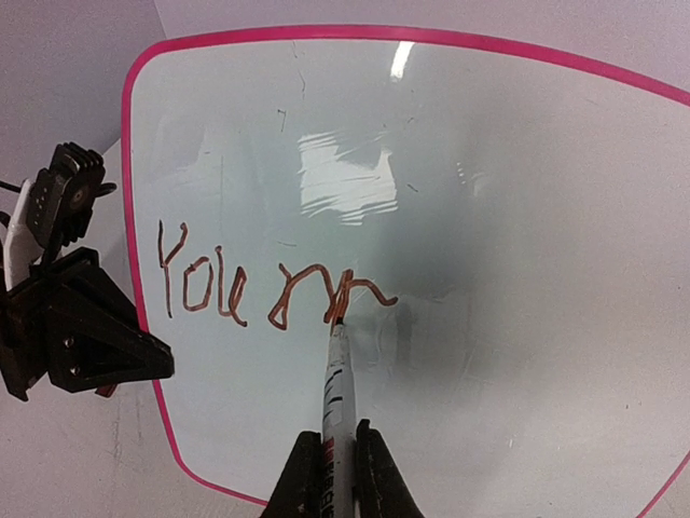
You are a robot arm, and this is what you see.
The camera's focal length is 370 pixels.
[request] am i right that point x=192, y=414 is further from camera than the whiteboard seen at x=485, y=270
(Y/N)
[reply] Y
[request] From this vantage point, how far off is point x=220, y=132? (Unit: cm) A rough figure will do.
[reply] 14cm
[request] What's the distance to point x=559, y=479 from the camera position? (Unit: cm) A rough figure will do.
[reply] 16cm
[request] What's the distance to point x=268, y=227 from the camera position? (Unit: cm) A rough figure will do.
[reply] 15cm
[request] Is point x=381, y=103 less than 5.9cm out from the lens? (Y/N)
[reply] N
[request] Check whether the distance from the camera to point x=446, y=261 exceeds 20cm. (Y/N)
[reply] N
